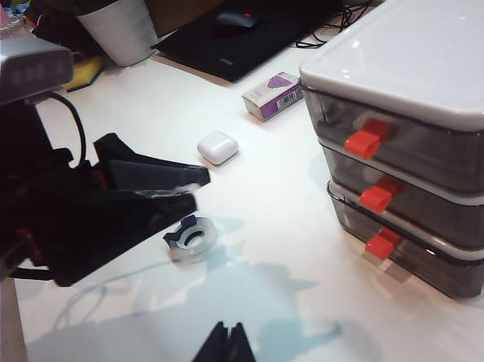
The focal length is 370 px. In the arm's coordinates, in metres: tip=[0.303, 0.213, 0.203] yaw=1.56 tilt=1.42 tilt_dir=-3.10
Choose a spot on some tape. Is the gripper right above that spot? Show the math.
Tape: pixel (193, 237)
Where the gripper would land: below the picture
Gap right in the picture ≈ -0.125 m
Gap up in the picture ≈ 0.218 m
Picture right, in the arm's axes = (cos(yaw), sin(yaw)) = (cos(1.56), sin(1.56)) = (0.011, 1.000)
Picture up, in the arm's axes = (-sin(yaw), cos(yaw)) = (-1.000, 0.011)
Move = gap right × picture right + gap up × picture up = -0.125 × (0.011, 1.000) + 0.218 × (-1.000, 0.011) = (-0.219, -0.123) m
New position = tip + move = (0.303, 0.213) + (-0.219, -0.123) = (0.084, 0.090) m
Length of the move = √((-0.219)² + (-0.123)²) = 0.251 m
Lined up (within 0.02 m)? 0.251 ≥ 0.02, so no
